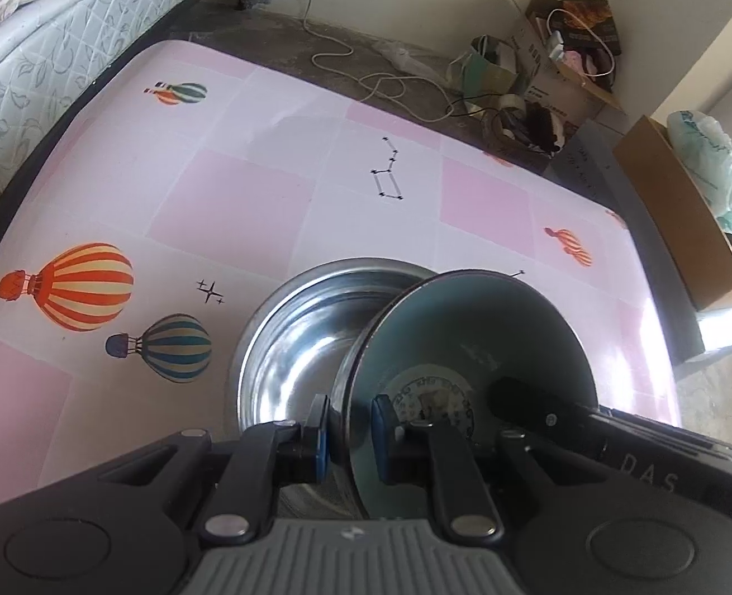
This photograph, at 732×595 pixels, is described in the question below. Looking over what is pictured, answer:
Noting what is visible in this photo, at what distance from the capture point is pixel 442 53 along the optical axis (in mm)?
1457

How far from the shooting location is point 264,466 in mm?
77

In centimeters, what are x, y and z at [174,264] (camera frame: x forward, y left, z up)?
(24.4, 12.1, 2.1)

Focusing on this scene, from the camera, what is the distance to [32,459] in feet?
0.519

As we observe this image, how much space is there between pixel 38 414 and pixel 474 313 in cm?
23.3

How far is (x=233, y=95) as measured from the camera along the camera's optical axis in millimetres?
335

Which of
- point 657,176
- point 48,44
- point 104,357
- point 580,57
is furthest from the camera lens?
point 580,57

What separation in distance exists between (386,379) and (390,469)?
0.078 metres

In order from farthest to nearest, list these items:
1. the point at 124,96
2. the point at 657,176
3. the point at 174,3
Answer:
the point at 174,3 > the point at 657,176 > the point at 124,96

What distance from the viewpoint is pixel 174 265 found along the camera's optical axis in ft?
0.799

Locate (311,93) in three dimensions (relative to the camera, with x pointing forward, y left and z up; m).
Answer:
(0.377, 0.052, 0.203)

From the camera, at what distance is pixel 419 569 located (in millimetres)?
50

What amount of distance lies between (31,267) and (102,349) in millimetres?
81

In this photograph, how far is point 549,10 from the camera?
3.670 ft

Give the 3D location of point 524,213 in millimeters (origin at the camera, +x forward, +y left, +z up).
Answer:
(384, -156, 83)

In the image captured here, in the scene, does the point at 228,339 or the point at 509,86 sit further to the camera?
the point at 509,86

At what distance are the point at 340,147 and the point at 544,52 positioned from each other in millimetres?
1181

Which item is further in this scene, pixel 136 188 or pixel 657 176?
pixel 657 176

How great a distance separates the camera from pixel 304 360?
20.7 centimetres

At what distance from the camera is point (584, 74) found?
1096 mm

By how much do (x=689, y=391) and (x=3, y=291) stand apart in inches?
65.17

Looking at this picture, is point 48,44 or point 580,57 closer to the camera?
point 48,44

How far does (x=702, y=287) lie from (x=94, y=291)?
0.839 m
